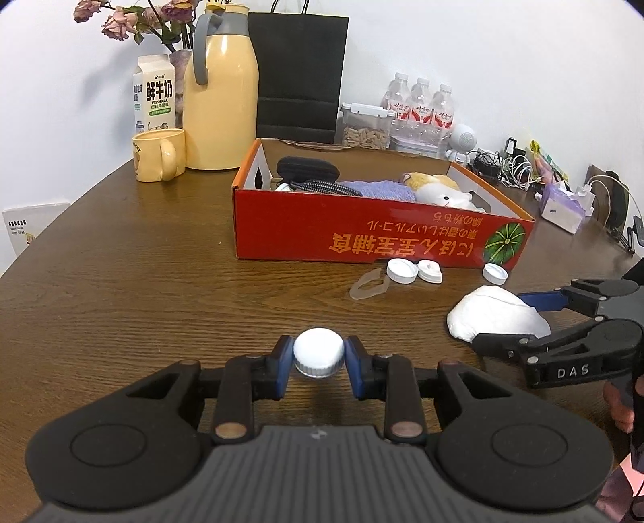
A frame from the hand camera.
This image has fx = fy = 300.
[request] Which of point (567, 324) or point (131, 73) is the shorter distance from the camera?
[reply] point (567, 324)
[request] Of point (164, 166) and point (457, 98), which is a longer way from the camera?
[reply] point (457, 98)
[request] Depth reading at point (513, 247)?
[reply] 29.8 cm
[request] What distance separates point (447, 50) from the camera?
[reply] 58.8 cm
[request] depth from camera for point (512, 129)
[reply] 72.2 cm
